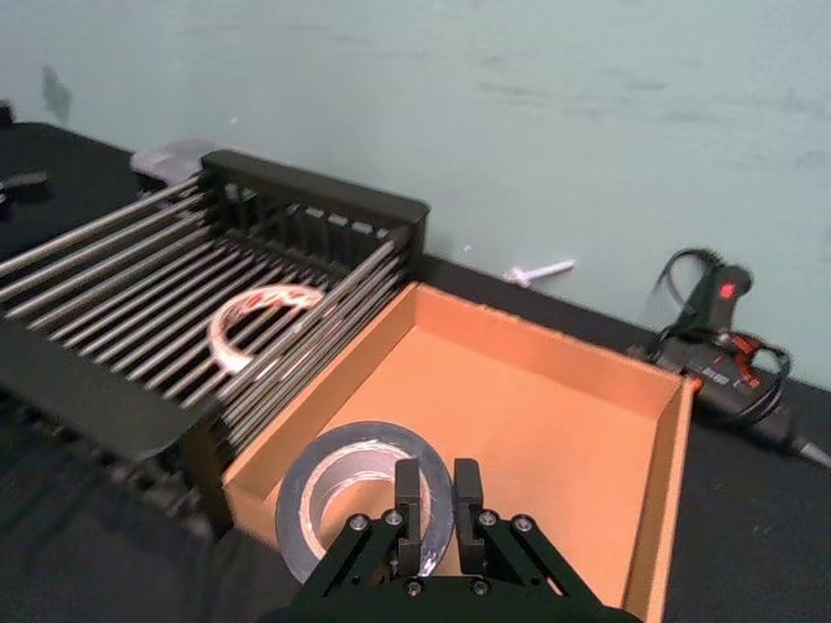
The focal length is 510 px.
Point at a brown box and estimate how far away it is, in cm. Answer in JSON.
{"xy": [573, 427], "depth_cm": 33.5}
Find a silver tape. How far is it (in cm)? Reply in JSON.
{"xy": [361, 451], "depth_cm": 19.1}
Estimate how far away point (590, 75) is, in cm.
35.4
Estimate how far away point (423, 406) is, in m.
0.343
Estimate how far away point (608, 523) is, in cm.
28.1
